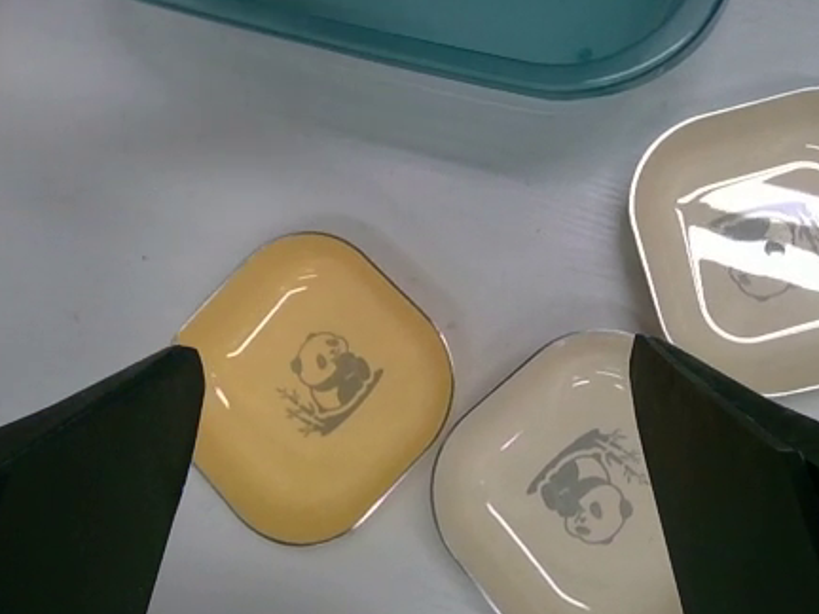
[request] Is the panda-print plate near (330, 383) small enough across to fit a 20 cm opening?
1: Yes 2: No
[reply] 1
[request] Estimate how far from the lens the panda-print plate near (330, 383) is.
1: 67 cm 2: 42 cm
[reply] 2
